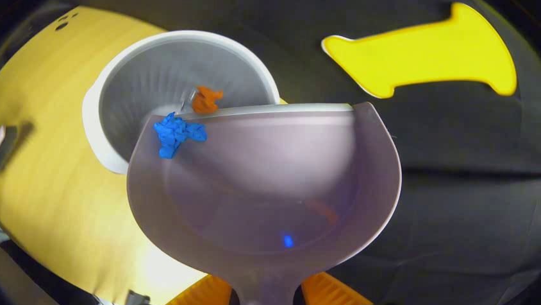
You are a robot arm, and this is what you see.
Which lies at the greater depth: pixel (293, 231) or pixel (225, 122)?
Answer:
Pixel (225, 122).
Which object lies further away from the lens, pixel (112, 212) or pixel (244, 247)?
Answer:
Pixel (112, 212).
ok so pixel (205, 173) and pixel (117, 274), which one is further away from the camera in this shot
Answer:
Pixel (117, 274).
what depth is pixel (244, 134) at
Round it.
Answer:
0.17 m.
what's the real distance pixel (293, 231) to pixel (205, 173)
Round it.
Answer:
0.09 m.
